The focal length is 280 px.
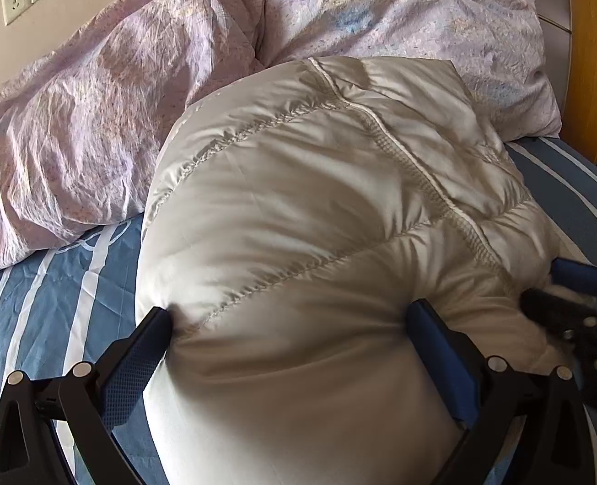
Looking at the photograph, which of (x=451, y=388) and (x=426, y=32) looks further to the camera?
(x=426, y=32)

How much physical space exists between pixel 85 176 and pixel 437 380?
0.380 metres

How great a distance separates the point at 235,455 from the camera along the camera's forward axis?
0.068m

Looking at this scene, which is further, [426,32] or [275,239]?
[426,32]

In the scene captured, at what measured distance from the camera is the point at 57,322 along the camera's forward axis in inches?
8.64

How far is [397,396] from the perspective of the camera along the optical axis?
80 mm

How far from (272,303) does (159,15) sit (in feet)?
1.221

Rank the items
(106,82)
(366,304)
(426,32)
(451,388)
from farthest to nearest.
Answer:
(426,32) → (106,82) → (366,304) → (451,388)

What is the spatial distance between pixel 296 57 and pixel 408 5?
17.5cm

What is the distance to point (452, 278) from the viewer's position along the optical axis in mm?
106

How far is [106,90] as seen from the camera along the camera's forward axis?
0.238 meters

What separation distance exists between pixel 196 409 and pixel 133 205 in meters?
0.301

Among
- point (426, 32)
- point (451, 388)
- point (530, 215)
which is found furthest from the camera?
point (426, 32)

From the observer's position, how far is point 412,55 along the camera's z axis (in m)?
0.286

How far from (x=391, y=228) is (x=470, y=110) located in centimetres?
11.5

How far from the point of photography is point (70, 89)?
0.238m

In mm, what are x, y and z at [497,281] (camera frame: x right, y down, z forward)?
(92, 19, 105)

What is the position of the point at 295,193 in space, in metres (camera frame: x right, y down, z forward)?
(-0.001, -0.019, 0.110)

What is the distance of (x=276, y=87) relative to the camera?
0.469 ft

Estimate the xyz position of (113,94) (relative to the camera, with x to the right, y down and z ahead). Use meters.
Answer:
(-0.215, -0.170, 0.241)

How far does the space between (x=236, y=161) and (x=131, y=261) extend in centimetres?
23.0

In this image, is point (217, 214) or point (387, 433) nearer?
point (387, 433)

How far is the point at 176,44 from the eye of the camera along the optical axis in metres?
0.250
